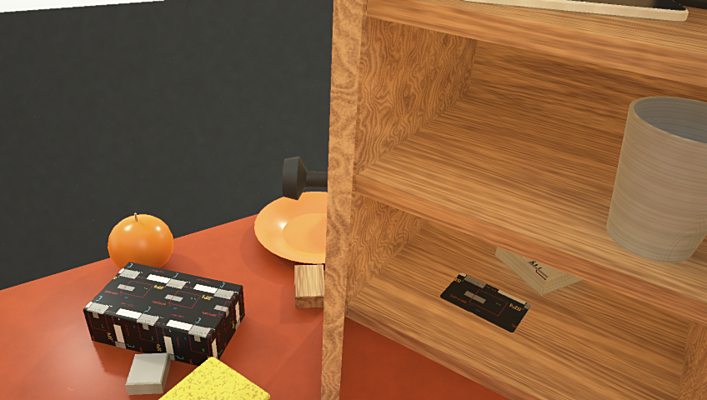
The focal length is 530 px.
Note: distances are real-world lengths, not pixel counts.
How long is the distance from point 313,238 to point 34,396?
341 mm

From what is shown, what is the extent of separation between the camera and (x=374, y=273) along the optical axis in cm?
60.8

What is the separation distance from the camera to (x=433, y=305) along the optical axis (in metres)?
0.58

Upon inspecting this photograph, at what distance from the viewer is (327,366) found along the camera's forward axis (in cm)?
38.6

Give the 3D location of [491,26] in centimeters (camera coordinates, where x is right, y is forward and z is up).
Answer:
(9.4, 36.2, 11.8)

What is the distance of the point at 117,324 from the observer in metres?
0.51

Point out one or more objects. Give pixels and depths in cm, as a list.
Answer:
- cup (661,180): 36.5 cm
- box (166,313): 51.0 cm
- card (486,302): 58.5 cm
- block (309,286): 59.3 cm

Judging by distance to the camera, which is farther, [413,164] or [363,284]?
[363,284]

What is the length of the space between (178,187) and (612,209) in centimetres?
181.8

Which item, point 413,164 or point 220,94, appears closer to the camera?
point 413,164

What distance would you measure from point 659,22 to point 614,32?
6.0 centimetres

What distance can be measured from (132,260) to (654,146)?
1.668 feet

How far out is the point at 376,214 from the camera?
1.822 ft

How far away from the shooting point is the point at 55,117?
2.48 meters

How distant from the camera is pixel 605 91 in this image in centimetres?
58.8

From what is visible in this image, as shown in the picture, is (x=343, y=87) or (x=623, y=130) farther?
(x=623, y=130)

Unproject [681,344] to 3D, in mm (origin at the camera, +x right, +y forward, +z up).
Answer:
(337, 547, -148)

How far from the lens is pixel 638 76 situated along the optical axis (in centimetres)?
56.4
